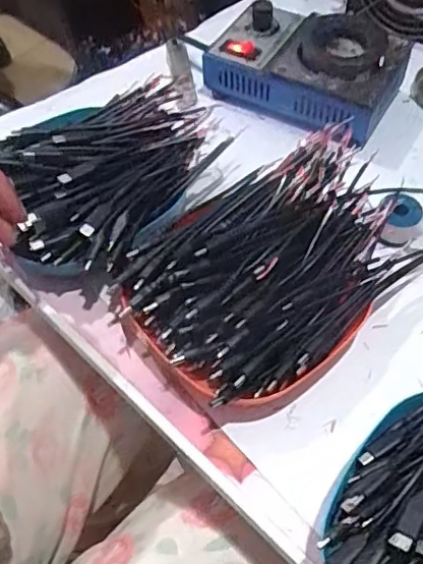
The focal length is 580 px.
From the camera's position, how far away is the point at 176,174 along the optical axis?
406 mm

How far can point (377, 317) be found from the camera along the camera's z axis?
37.6cm

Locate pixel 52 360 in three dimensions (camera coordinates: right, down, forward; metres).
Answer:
(-0.118, 0.059, 0.432)

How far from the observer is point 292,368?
0.317 meters

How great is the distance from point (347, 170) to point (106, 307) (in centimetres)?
18.7

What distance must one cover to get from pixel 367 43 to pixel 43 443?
39.7 cm

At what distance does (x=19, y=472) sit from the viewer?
1.393ft

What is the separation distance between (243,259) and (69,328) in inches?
5.15

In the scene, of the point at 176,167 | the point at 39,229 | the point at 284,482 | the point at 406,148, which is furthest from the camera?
the point at 406,148

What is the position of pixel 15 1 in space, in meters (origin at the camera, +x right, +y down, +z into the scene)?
(-0.480, -0.688, 1.473)

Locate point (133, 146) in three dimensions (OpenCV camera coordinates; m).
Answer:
(-0.055, -0.095, 0.413)

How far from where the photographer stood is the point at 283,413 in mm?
339

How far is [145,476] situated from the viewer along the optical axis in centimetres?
52.1

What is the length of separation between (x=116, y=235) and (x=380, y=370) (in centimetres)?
18.7

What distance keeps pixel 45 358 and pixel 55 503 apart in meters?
0.116

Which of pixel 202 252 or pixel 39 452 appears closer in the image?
pixel 202 252

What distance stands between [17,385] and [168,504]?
0.142 meters

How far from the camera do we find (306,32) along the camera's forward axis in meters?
0.487

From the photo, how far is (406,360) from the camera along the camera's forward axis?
14.04 inches

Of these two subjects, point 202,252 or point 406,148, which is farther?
point 406,148

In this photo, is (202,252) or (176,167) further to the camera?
(176,167)

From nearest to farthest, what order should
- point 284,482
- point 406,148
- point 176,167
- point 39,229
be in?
point 284,482
point 39,229
point 176,167
point 406,148

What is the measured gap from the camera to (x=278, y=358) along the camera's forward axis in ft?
1.055
